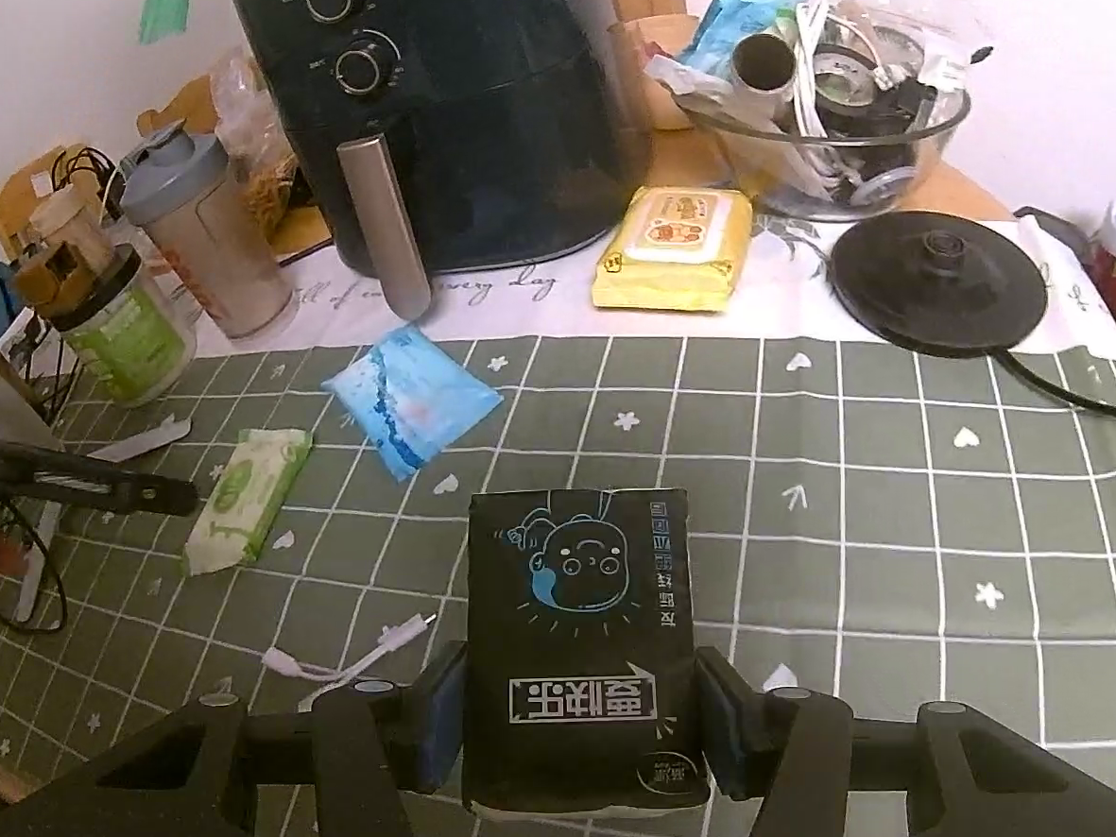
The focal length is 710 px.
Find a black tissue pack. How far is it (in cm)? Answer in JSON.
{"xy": [582, 639], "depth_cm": 13.2}
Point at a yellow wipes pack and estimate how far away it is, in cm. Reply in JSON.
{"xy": [675, 249], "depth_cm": 43.3}
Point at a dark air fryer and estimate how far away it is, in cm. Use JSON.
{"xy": [443, 119], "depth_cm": 40.9}
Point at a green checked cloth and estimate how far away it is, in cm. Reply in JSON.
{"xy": [878, 516], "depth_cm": 32.9}
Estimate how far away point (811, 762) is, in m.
0.076
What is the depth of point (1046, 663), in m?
0.262
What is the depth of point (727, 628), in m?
0.313
